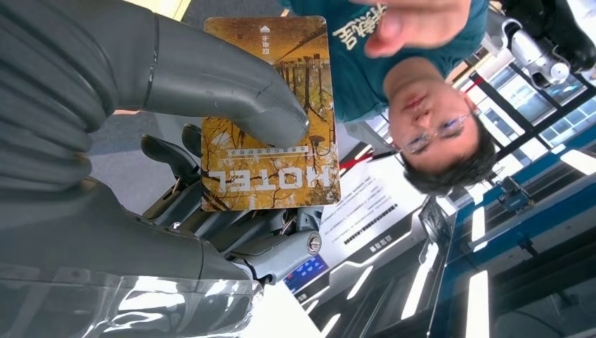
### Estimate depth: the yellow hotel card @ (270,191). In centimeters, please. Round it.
In camera coordinates, the yellow hotel card @ (270,191) has a depth of 12 cm.

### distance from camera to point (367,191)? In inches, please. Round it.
The range from the camera to point (367,191) is 279 in.

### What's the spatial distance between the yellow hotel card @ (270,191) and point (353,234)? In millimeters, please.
The vector from the yellow hotel card @ (270,191) to point (353,234) has a length of 7393 mm.

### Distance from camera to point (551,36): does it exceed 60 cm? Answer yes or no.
Yes

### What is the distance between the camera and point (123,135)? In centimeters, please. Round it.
The estimated depth of point (123,135) from the camera is 189 cm.

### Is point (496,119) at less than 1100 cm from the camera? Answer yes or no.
Yes

